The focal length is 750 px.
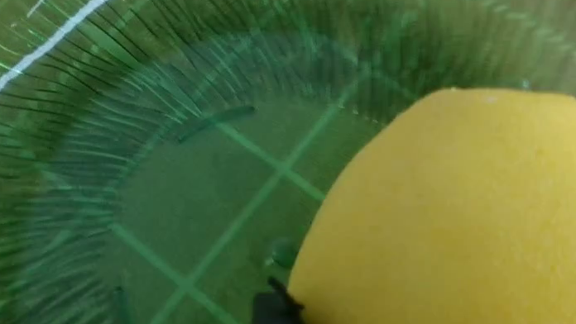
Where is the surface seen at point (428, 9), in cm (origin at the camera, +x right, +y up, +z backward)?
(4.7, 5.2, -25.9)

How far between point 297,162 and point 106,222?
0.065 meters

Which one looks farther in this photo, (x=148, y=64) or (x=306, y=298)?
(x=148, y=64)

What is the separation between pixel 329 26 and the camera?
26.6cm

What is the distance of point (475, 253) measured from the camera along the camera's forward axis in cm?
9.3

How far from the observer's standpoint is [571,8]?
0.249 m

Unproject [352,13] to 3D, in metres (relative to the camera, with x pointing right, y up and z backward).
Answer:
(0.022, 0.052, -0.265)

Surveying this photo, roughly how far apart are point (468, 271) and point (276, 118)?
16.4 centimetres

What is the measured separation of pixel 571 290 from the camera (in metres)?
0.089

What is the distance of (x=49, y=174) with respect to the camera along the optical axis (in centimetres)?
23.5

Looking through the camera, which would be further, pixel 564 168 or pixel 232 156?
pixel 232 156

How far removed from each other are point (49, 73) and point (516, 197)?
18.1 cm

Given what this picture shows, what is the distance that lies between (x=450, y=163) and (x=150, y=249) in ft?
0.471

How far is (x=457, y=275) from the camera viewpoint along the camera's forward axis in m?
0.092

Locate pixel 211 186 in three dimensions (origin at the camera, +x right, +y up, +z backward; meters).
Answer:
(-0.025, -0.008, -0.239)

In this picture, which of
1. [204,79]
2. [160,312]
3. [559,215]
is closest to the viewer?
[559,215]

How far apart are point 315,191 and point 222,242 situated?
1.37 inches

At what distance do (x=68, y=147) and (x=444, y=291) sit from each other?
0.174 metres

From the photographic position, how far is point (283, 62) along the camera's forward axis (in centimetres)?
26.2

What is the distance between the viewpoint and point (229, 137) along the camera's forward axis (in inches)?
9.74

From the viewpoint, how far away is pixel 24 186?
0.755 feet

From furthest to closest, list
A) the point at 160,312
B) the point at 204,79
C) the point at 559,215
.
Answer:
the point at 204,79, the point at 160,312, the point at 559,215
